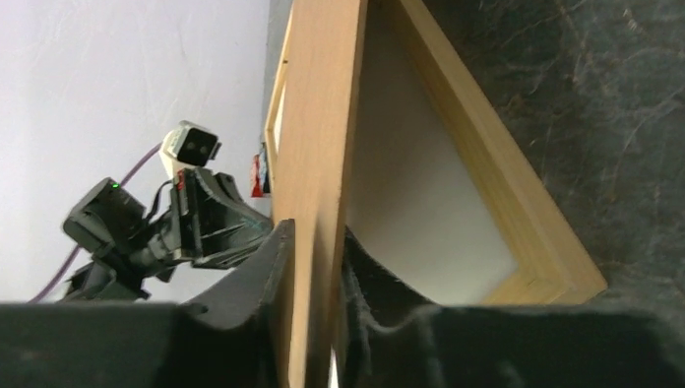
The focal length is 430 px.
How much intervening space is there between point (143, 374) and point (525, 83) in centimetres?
17.1

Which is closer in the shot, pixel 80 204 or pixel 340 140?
pixel 340 140

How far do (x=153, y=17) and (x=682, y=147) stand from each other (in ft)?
2.620

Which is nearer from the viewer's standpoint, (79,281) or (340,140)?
(340,140)

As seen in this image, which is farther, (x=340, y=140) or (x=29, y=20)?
(x=29, y=20)

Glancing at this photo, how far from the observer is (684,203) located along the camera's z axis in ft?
0.377

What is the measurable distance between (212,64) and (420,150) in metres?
0.645

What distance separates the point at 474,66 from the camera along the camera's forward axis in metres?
0.197

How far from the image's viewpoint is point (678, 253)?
116 millimetres

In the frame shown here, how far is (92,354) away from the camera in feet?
0.100

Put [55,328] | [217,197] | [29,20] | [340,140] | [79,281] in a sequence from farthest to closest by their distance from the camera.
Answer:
[29,20], [79,281], [217,197], [340,140], [55,328]

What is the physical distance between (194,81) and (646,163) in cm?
76.2

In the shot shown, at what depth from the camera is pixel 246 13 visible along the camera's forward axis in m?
0.770

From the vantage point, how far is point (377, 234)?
268 millimetres

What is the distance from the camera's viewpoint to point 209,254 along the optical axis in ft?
1.314

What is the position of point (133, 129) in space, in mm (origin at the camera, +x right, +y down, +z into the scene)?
(-381, -117, 748)

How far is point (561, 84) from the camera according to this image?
0.497 feet

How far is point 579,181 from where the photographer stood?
5.67 inches

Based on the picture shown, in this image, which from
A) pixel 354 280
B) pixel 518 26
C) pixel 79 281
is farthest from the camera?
pixel 79 281

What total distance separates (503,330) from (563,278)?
11.3 cm

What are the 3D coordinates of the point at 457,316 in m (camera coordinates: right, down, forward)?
(0.009, 0.010, 0.034)

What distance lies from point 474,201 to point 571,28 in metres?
0.077

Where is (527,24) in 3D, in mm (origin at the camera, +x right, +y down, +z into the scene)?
(72, -66, 167)
